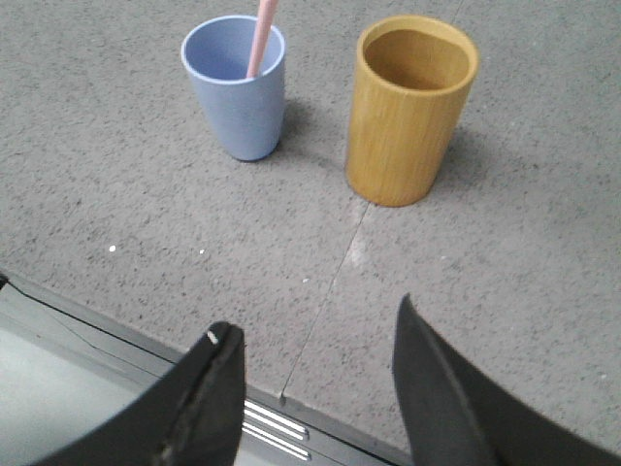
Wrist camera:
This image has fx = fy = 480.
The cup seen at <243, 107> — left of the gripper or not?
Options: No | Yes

Yes

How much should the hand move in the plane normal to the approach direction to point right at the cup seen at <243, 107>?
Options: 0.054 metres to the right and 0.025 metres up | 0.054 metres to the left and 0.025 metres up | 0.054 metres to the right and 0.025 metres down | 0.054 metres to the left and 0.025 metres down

0.054 metres to the left and 0.025 metres up

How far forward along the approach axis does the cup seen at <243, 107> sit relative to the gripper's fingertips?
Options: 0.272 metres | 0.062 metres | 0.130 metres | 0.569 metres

0.272 metres

